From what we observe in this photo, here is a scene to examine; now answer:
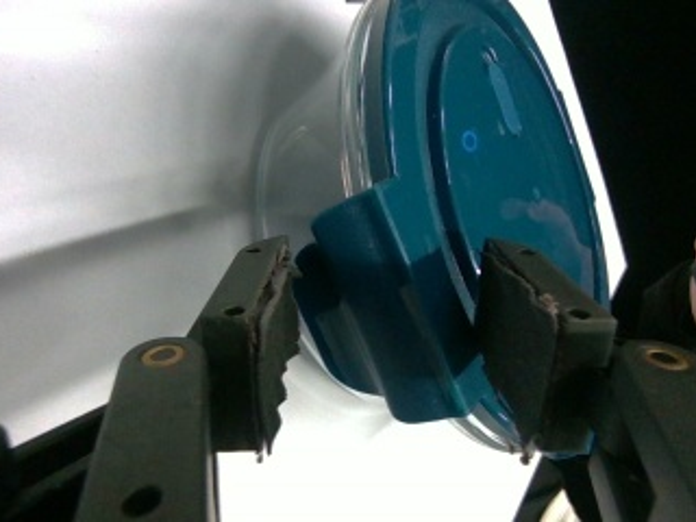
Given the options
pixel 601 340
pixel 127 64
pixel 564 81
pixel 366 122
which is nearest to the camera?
pixel 601 340

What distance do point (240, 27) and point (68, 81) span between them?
2.68 inches

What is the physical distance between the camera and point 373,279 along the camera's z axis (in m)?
0.09

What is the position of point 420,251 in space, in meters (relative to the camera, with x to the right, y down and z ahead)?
(0.014, -0.002, 0.093)

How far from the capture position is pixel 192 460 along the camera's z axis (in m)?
0.05

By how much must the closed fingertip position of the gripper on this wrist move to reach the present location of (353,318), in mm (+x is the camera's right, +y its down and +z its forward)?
(-7, 5, -14)

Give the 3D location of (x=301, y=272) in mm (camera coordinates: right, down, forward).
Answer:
(-10, 3, 102)

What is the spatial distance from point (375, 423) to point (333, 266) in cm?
10.1

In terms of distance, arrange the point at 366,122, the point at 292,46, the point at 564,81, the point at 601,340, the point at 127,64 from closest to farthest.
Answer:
1. the point at 601,340
2. the point at 366,122
3. the point at 127,64
4. the point at 292,46
5. the point at 564,81

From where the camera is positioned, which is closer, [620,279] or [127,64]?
[127,64]

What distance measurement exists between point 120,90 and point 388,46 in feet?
0.25

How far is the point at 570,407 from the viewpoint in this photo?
0.240ft

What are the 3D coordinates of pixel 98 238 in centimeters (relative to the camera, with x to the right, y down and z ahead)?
(-6.2, -0.6, 11.6)

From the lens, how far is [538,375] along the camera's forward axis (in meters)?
0.07

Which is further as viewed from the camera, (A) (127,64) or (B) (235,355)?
(A) (127,64)

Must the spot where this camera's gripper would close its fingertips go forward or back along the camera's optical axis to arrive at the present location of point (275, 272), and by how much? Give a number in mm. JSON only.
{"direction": "back", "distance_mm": 23}

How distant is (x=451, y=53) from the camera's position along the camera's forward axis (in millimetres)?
119

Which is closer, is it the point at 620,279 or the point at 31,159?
the point at 31,159

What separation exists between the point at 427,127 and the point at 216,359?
0.07m

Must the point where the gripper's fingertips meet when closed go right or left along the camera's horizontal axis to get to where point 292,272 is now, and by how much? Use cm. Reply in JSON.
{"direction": "left", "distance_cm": 1.9}

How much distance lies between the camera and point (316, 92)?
0.615 feet

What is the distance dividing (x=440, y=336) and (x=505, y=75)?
10.3cm

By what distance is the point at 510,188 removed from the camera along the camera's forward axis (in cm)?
14.3

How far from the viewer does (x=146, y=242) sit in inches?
4.93

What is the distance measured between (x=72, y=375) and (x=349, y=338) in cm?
6.4

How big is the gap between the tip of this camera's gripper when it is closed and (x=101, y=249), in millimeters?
70

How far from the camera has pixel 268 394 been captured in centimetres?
7.8
